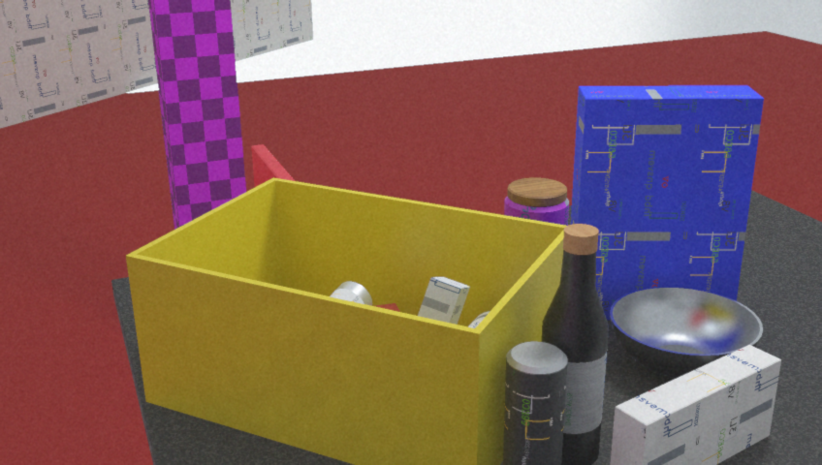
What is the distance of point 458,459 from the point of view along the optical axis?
0.833m

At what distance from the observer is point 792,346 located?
1.092 meters

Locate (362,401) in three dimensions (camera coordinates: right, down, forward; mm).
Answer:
(-45, 155, 859)

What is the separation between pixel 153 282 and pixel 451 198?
2733 millimetres

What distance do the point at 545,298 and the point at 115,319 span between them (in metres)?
2.050

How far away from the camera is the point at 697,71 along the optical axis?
18.338 ft

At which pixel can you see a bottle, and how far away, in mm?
(580, 344), 830 mm

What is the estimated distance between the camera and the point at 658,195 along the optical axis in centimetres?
109.2

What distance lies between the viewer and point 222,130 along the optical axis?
7.468ft

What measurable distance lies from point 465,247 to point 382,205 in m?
0.110

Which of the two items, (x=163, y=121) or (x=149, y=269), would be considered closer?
(x=149, y=269)

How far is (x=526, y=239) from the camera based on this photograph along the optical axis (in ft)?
3.322

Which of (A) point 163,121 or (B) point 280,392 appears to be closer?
(B) point 280,392

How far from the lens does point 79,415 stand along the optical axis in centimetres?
226.1

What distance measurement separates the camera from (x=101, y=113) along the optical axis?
4839 millimetres

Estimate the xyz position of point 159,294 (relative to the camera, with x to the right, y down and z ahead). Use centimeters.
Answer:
(-25.0, 6.1, 93.0)

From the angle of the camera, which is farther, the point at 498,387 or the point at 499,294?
the point at 499,294

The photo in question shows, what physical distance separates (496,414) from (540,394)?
0.068 meters
